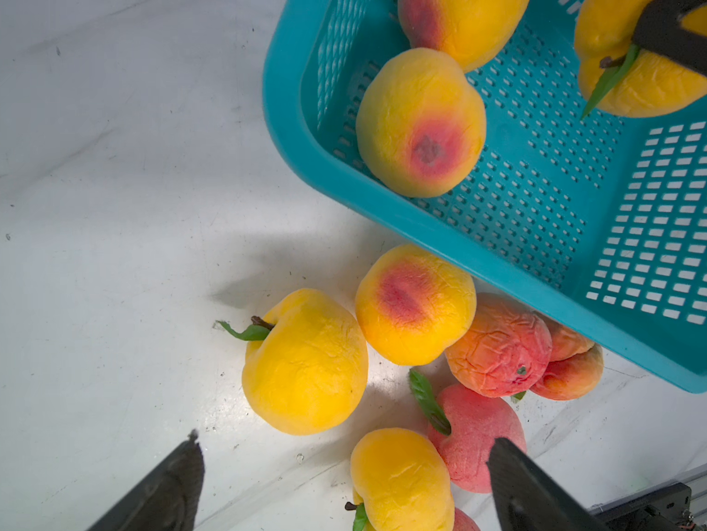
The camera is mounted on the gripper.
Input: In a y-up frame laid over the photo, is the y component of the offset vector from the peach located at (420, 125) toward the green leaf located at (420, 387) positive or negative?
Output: negative
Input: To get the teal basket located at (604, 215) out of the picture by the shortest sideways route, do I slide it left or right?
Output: right
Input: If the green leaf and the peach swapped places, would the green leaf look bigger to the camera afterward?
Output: yes
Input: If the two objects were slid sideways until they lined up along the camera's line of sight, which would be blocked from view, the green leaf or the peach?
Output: the green leaf
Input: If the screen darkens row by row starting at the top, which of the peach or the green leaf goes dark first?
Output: the peach
